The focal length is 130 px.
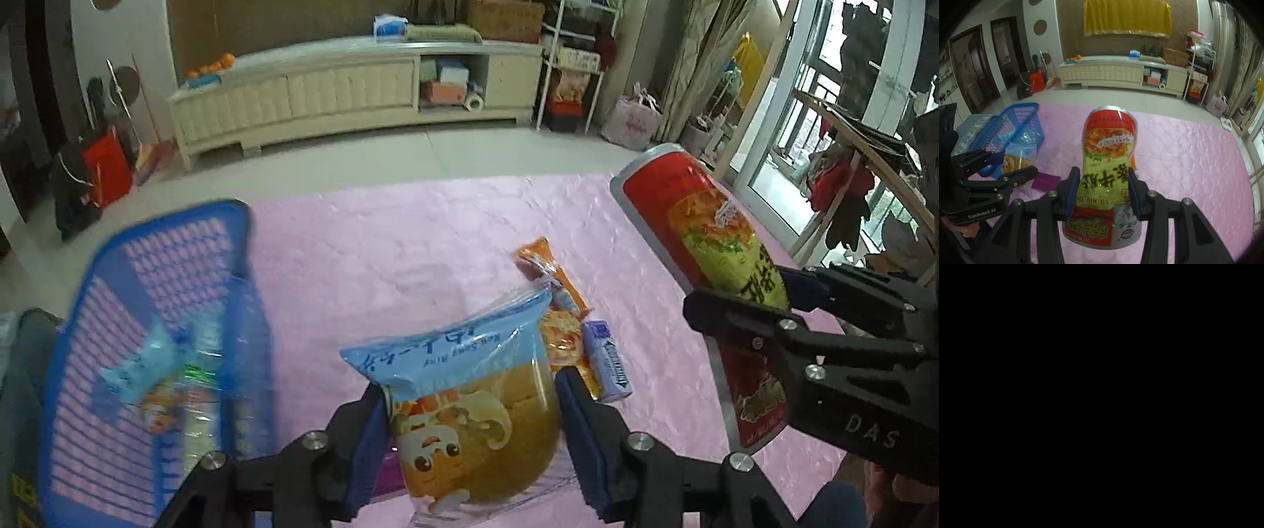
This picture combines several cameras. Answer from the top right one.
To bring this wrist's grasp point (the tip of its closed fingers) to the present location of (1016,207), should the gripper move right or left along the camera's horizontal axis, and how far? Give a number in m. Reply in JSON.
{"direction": "left", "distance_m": 0.055}

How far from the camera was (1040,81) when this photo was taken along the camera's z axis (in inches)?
62.70

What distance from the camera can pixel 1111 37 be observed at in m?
1.26

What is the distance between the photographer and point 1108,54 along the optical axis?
1463 millimetres

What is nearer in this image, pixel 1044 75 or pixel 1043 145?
pixel 1043 145

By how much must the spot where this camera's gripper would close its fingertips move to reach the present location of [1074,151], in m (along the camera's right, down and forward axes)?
(-0.079, 0.002, 0.210)

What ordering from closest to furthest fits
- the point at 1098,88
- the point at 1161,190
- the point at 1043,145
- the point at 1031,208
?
the point at 1031,208
the point at 1161,190
the point at 1043,145
the point at 1098,88

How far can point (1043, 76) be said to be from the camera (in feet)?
5.43

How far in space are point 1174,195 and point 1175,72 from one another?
143.3cm

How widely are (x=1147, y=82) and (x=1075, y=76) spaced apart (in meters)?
0.93

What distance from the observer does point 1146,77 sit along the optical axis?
1.33 m

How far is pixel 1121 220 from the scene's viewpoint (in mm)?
82

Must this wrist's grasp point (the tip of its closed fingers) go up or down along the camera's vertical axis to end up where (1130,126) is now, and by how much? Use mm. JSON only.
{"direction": "up", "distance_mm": 47}

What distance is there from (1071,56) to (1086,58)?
15.75 inches

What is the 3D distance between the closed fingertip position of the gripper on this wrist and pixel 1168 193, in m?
0.21

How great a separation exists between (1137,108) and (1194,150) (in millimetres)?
932

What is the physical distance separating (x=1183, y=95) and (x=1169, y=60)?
0.50 m

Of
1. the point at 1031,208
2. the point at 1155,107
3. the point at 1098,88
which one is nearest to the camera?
the point at 1031,208

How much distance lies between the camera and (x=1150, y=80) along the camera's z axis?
1.30 meters

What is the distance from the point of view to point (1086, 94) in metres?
1.43

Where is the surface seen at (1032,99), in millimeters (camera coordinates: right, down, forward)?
(-979, -542, 1507)

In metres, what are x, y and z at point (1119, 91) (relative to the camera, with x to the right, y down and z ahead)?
(0.220, -0.572, 1.451)

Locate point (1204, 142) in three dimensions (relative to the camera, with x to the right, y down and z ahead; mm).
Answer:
(361, 15, 327)

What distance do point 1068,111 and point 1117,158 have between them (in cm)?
41.9

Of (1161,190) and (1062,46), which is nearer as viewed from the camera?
(1161,190)

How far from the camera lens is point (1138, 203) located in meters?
0.07

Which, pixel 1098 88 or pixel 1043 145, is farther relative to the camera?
pixel 1098 88
